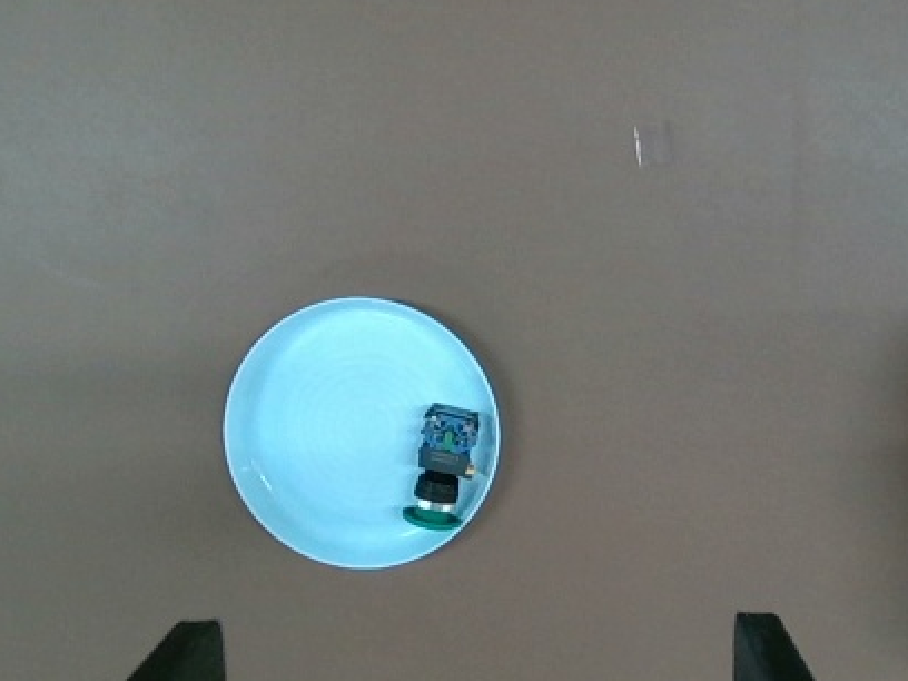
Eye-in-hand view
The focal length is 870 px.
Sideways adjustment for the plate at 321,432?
Maybe 5.5 inches left.
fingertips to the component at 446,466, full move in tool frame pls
It's 2.0 inches left, 3.0 inches down and 15.5 inches forward in the gripper's frame.
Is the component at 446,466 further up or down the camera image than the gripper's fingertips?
The component at 446,466 is further up in the camera image.
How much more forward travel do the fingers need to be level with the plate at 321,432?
That'd be 16.6 inches.
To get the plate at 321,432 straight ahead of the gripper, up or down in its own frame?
In the gripper's own frame, the vertical direction toward the plate at 321,432 is down.
